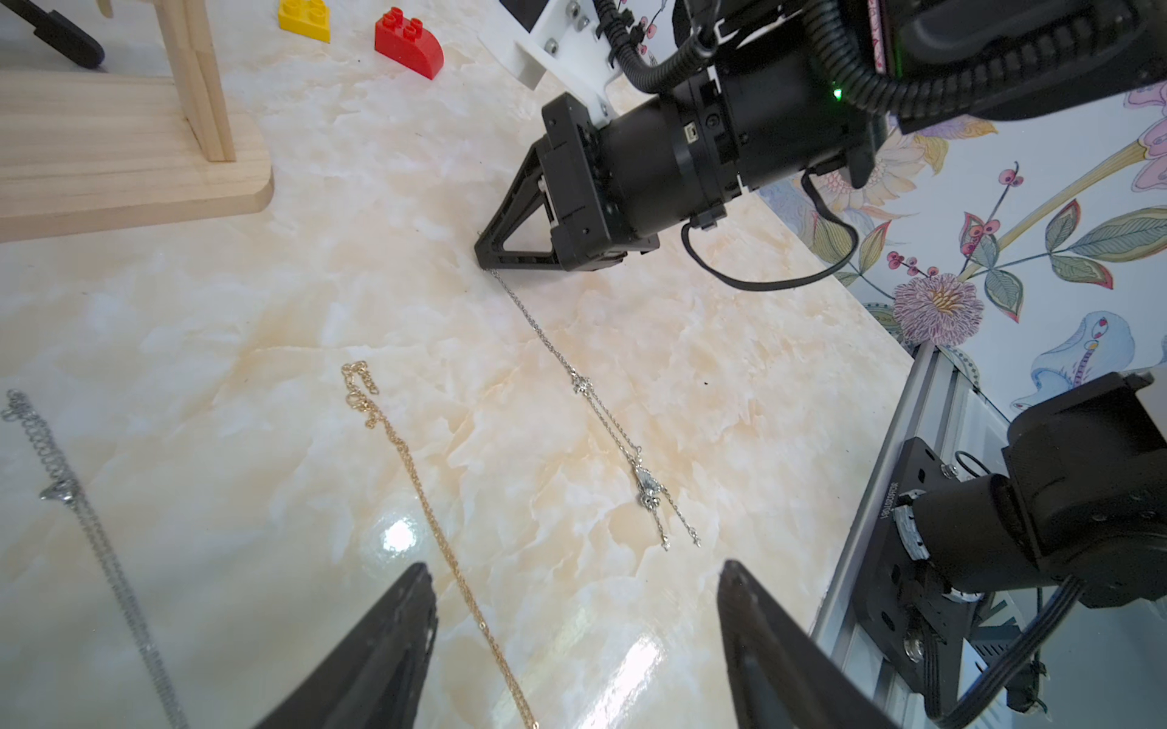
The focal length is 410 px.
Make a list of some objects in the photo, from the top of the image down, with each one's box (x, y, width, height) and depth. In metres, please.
red toy block: [374, 7, 70, 73]; 0.328 m
gold chain necklace: [342, 361, 197, 368]; 0.191 m

